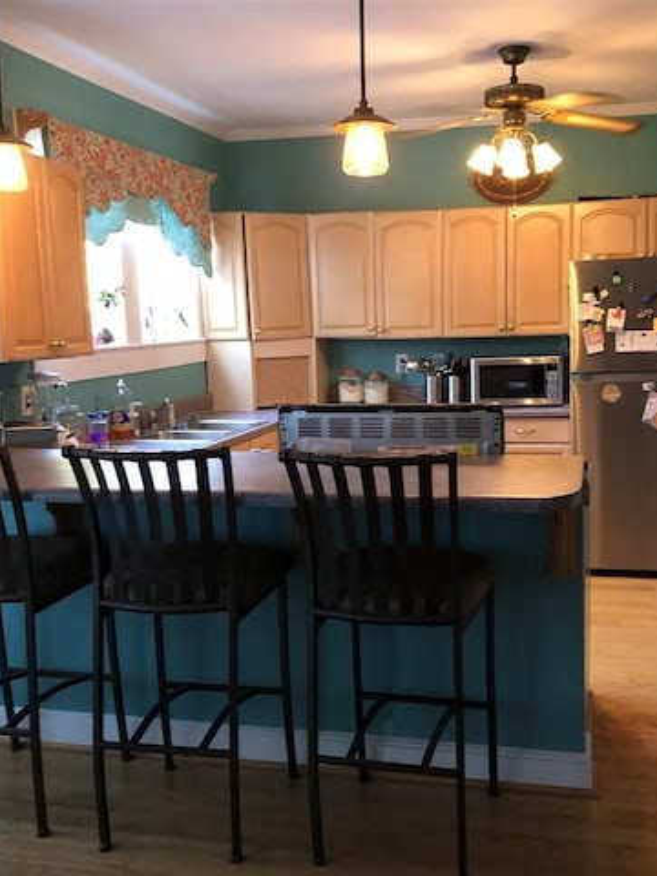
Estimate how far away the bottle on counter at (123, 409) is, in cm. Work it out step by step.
Edge pixels: (118, 378), (123, 441)
Actual span ≈ 29.5 cm
Span in pixels = √((123 − 118)² + (441 − 378)²) = 63 px
Focal length ≈ 940 px
Distance from the camera = focal length × actual span / span in pixels = 940 × 29.5 / 63 = 440.2 cm
